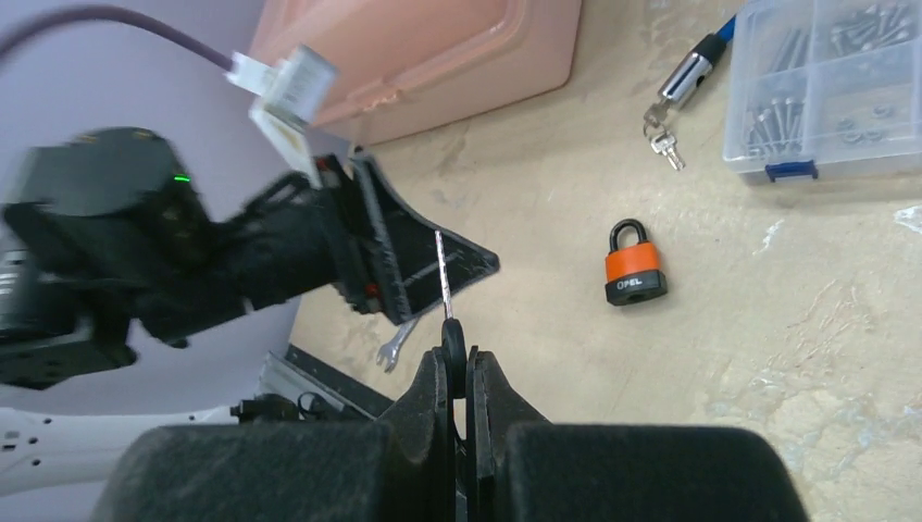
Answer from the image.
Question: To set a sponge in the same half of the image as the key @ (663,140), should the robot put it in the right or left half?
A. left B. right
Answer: B

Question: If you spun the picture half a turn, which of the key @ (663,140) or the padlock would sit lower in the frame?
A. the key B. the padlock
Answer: A

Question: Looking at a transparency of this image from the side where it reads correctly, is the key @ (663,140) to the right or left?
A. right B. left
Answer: A

